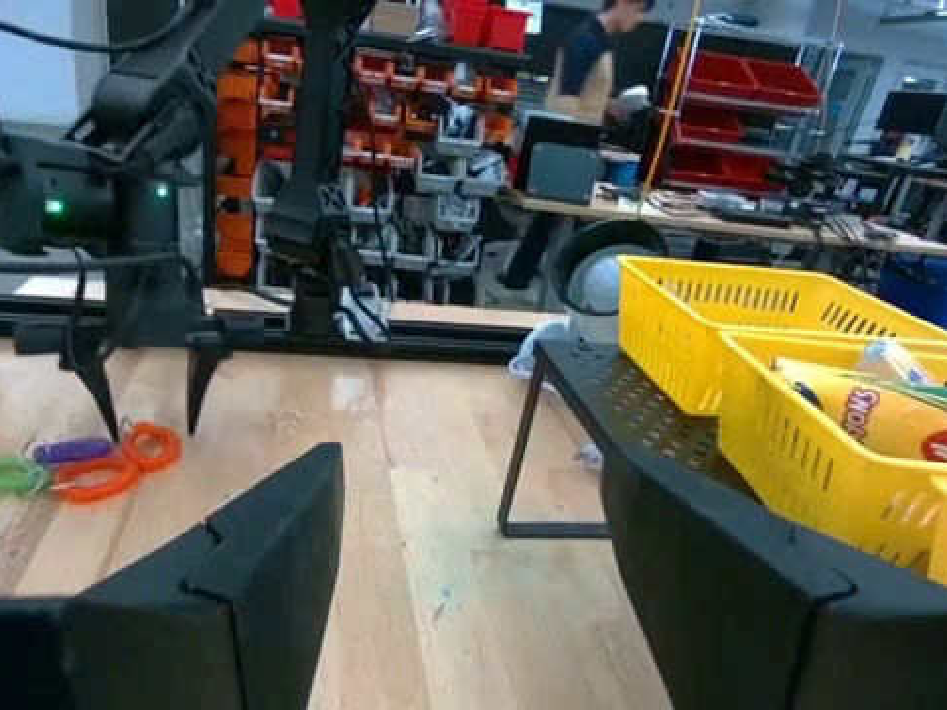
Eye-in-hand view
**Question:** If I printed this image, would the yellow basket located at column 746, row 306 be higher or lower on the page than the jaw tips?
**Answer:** Higher

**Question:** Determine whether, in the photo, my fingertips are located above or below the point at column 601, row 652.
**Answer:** Above

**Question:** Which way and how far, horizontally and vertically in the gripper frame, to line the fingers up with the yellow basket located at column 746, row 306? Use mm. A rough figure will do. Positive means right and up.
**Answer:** 209, -58

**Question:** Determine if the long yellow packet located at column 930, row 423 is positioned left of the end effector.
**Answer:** No

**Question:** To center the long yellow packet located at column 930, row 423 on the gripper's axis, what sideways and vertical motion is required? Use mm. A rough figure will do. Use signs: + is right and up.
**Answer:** 173, -44

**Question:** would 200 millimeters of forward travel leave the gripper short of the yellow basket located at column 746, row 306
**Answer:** Yes

